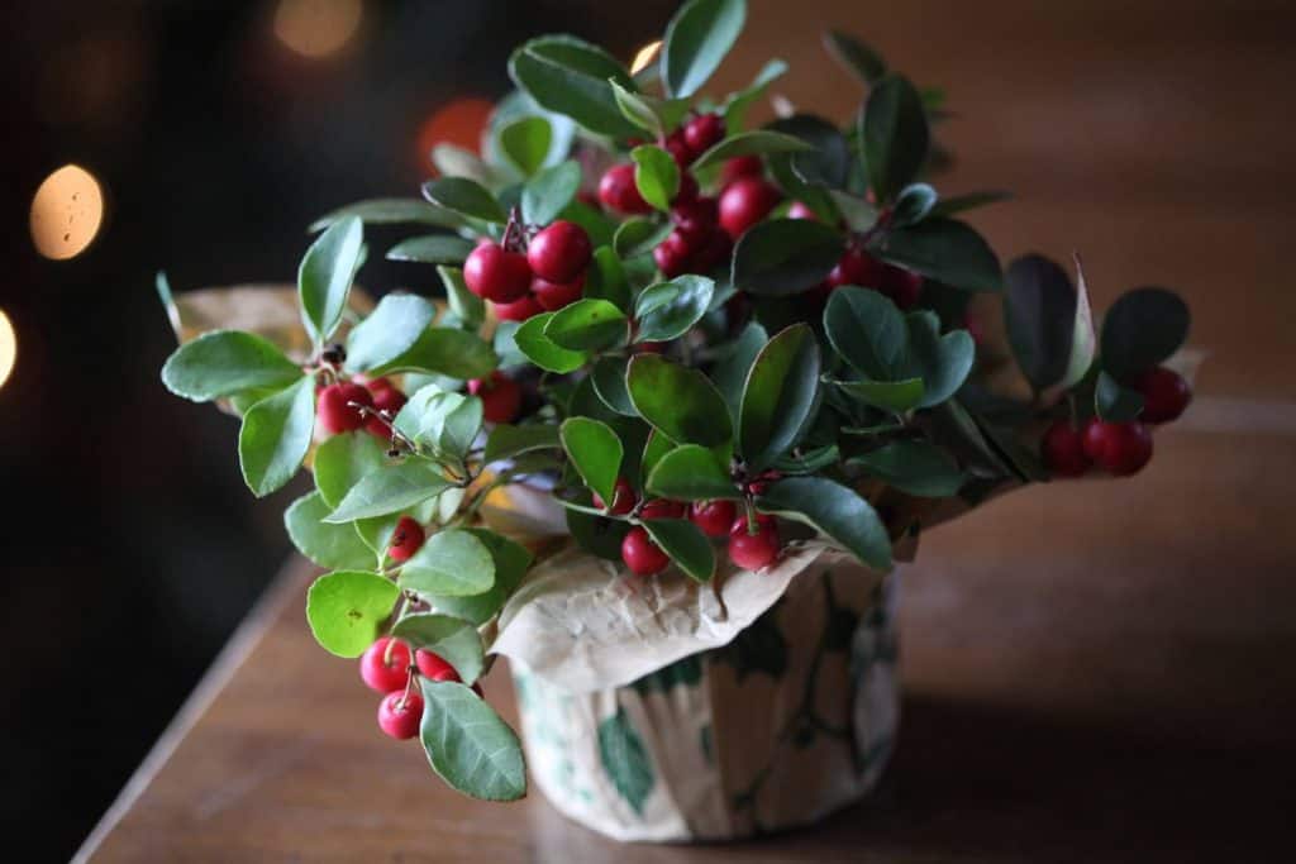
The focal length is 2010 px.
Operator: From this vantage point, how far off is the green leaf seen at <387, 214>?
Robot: 562 millimetres
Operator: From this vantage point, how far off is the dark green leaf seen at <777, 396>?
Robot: 503 millimetres
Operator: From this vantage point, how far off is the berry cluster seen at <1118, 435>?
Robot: 543 millimetres
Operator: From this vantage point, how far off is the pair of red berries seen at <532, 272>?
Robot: 517 millimetres
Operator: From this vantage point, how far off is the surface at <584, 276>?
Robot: 522 millimetres
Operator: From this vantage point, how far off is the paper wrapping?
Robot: 583 millimetres
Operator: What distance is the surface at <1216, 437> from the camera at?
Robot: 863 millimetres
